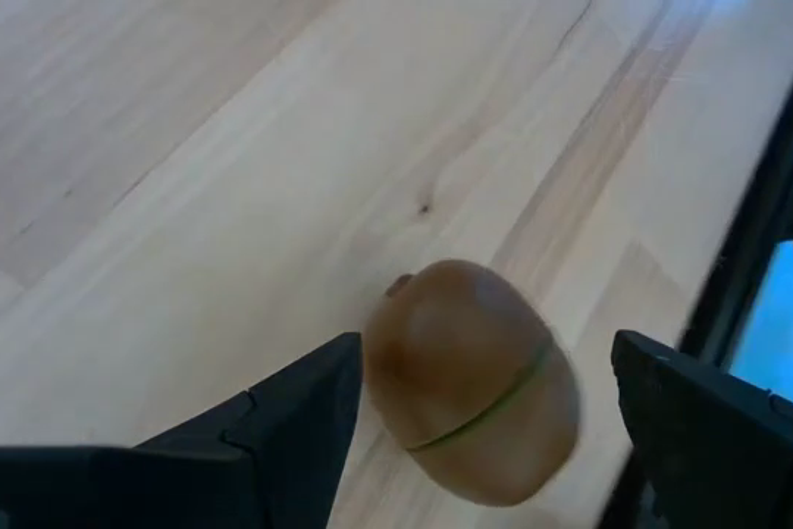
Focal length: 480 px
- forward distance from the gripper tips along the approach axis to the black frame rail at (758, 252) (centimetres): 12
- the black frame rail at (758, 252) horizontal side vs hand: right
